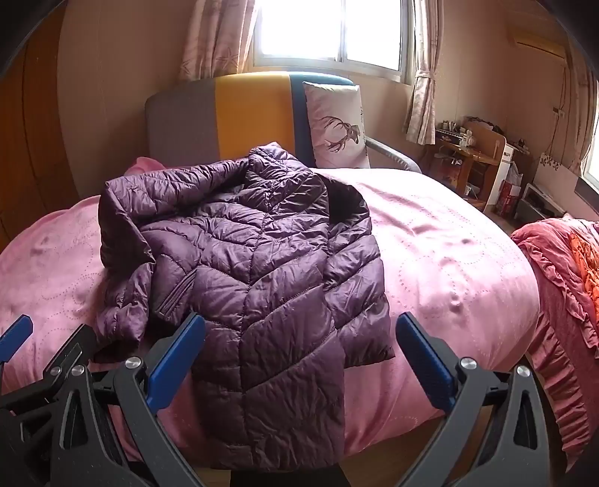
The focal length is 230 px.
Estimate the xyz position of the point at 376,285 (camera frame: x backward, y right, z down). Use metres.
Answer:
(-0.218, 0.077, 0.033)

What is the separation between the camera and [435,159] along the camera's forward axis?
62.40 inches

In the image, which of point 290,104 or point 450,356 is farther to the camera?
point 290,104

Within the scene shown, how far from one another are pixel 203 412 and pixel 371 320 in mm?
169

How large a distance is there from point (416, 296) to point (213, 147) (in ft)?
3.588

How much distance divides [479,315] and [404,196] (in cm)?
32.2

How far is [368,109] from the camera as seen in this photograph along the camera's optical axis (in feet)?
4.407

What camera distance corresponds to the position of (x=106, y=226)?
0.659 ft

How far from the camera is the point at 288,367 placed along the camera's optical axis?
0.519ft

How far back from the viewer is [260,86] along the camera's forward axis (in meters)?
0.935

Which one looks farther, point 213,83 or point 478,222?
point 213,83

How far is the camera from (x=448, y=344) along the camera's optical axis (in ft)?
0.705

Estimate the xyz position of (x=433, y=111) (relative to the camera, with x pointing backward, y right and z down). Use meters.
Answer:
(-1.237, 0.984, -1.011)

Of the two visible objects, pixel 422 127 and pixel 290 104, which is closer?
pixel 290 104

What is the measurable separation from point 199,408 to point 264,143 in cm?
114.0

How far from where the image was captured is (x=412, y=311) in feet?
0.787

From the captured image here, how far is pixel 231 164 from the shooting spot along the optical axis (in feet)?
1.407

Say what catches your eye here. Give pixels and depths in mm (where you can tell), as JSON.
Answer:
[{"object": "deer-print pillow", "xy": [337, 127], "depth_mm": 998}, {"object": "jacket", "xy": [254, 270], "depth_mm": 219}, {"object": "cluttered desk", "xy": [471, 149], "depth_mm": 1376}, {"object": "red ruffled quilt", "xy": [562, 284]}]
